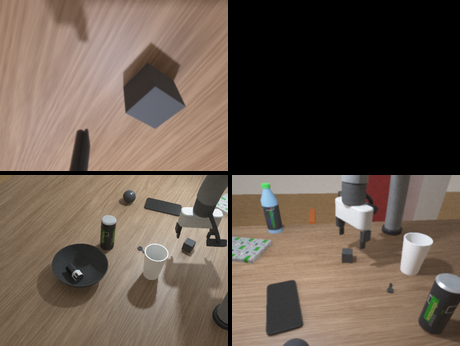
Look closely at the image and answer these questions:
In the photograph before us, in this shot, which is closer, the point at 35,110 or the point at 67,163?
the point at 35,110

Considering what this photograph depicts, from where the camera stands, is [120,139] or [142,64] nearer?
[142,64]

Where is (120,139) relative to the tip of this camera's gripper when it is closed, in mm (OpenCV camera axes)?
(-29, 38, 119)

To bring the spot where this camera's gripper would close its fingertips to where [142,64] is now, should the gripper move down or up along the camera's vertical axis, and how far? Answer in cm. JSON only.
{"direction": "up", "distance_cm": 5.2}

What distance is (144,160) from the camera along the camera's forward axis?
263 millimetres

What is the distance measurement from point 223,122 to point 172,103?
112 millimetres

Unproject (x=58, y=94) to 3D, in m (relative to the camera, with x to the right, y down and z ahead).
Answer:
(-0.058, 0.009, 0.182)

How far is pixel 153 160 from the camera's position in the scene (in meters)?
0.262

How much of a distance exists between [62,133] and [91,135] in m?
0.036

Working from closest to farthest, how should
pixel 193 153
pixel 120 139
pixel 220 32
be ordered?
pixel 220 32
pixel 120 139
pixel 193 153

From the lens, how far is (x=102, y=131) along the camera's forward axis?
0.720ft

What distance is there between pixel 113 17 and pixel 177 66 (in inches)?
2.93

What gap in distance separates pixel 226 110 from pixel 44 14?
0.681 feet

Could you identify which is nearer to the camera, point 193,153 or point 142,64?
point 142,64

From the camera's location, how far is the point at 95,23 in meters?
0.139

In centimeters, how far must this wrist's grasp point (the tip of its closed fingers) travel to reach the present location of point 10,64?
14.8

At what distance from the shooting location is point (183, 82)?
0.175 meters

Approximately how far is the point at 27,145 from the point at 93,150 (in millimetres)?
88

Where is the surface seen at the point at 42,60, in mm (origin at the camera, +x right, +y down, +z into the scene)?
(-64, -22, 158)

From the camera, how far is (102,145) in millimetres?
238

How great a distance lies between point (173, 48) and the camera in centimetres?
15.2

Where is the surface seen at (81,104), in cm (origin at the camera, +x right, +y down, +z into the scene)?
(-3.5, 2.0, 19.1)

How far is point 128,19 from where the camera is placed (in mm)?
137

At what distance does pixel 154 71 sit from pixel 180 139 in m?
0.124

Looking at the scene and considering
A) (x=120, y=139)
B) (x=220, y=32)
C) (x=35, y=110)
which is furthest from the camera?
(x=120, y=139)

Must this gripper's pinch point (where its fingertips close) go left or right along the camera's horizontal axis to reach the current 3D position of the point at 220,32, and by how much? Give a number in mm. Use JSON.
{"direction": "right", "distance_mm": 50}

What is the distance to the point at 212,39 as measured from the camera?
0.485 ft
